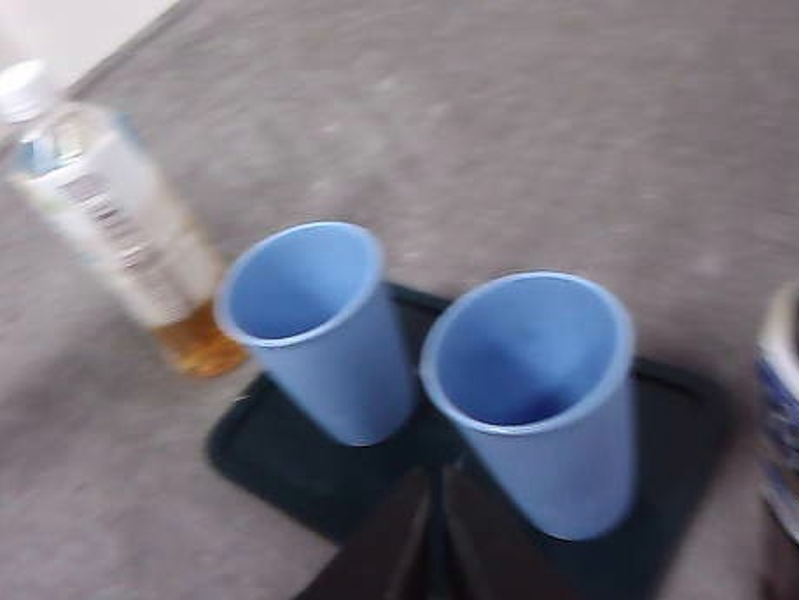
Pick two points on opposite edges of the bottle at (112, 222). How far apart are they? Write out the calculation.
Real size ≈ 6.2 cm
Opposite edges: (78, 253), (163, 178)
Size in pixels = √((163 − 78)² + (253 − 178)²) = 113 px
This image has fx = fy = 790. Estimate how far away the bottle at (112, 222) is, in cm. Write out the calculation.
Depth = focal length × real size ÷ size in pixels = 790 × 6.2 ÷ 113 = 43.3 cm
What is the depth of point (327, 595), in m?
0.08
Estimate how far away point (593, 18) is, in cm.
68.3
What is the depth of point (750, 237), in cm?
46.3
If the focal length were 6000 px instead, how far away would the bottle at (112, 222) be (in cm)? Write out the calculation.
Depth = focal length × real size ÷ size in pixels = 6000 × 6.2 ÷ 113 = 329.2 cm
